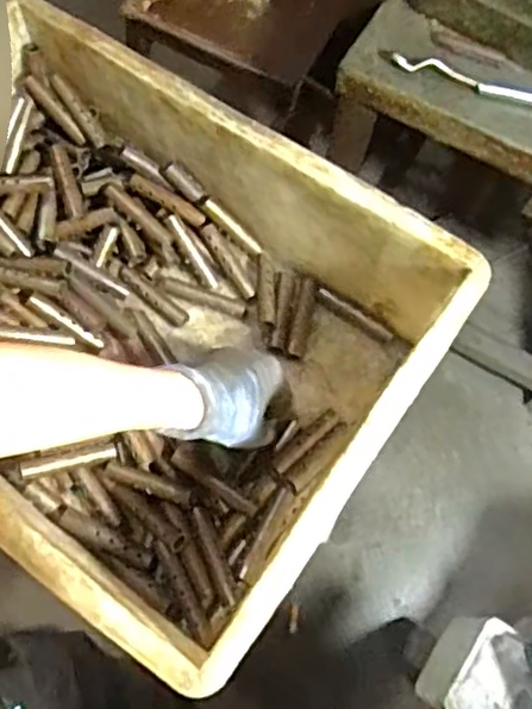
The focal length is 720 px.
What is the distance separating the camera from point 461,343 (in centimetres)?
131.2

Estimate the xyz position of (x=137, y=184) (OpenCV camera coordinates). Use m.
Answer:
(-0.119, -0.157, 0.647)

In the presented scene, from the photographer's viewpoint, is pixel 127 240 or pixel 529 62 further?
pixel 529 62

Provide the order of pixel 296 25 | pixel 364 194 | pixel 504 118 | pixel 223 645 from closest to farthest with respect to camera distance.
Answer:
pixel 223 645
pixel 364 194
pixel 504 118
pixel 296 25

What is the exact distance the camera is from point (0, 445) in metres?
0.395

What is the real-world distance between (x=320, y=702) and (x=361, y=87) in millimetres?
896

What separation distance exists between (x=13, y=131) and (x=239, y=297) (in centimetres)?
26.4

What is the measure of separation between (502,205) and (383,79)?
76.0 centimetres

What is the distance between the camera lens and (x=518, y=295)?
4.734ft

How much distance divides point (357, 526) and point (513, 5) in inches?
33.02

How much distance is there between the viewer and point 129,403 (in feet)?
1.538

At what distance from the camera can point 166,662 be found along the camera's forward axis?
0.426 m

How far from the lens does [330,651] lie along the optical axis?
1196mm

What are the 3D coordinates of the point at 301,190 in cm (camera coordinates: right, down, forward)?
(2.8, -13.0, 56.7)

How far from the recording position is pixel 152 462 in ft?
1.921

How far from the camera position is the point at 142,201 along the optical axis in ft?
2.177

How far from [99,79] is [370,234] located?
0.276 metres

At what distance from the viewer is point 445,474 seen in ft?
4.334

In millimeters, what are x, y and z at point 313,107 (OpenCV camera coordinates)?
(71, -368, 1053)

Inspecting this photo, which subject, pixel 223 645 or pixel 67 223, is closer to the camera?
pixel 223 645

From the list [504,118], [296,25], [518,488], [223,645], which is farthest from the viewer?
[518,488]

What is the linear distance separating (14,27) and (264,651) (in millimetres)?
998
